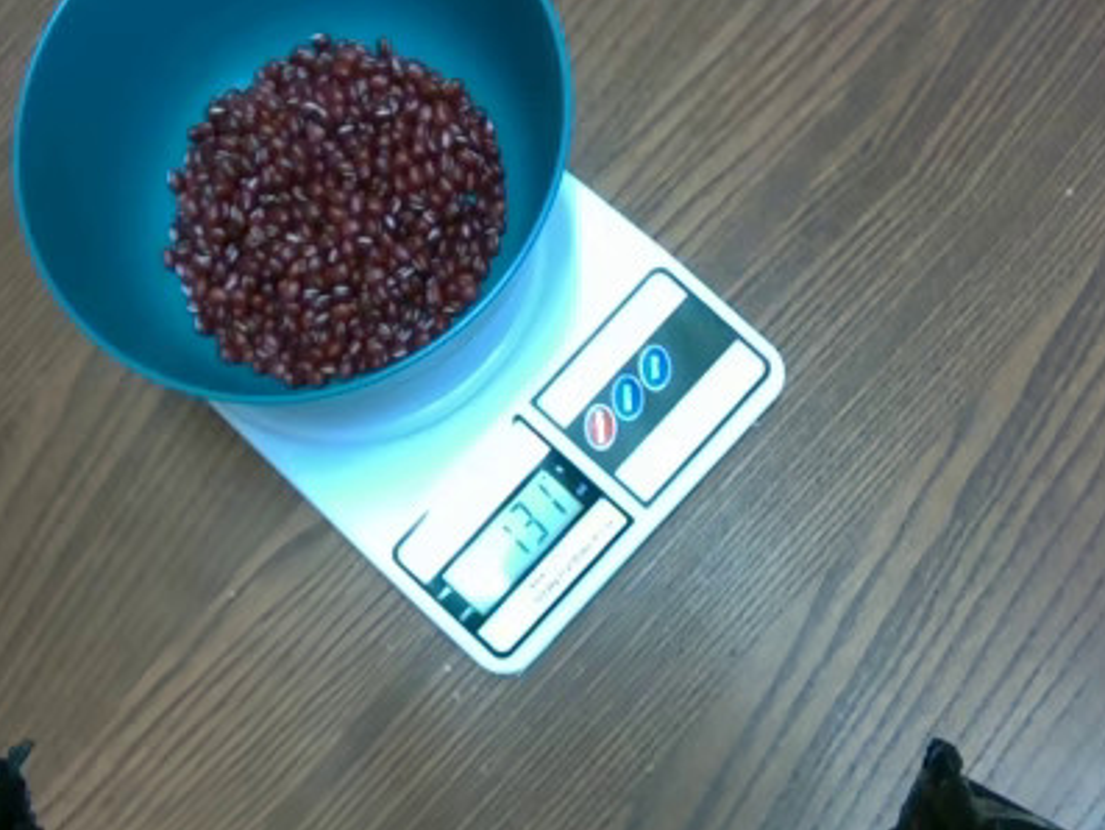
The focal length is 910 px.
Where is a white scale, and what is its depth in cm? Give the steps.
Pixel: (496, 472)
Endpoints: (360, 549), (653, 239)
Size in pixels = √((653 − 360)² + (549 − 239)²) = 427 px
Actual size ≈ 15.3 cm
Depth = focal length × actual size ÷ size in pixels = 910 × 15.3 ÷ 427 = 32.6 cm
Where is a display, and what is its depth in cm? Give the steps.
Pixel: (541, 513)
Endpoints: (463, 597), (564, 485)
Size in pixels = √((564 − 463)² + (597 − 485)²) = 151 px
Actual size ≈ 5.3 cm
Depth = focal length × actual size ÷ size in pixels = 910 × 5.3 ÷ 151 = 31.9 cm
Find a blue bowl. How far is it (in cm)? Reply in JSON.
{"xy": [146, 48], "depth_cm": 30.1}
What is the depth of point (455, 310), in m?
0.302
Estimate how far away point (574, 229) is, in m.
0.329
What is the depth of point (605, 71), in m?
0.360
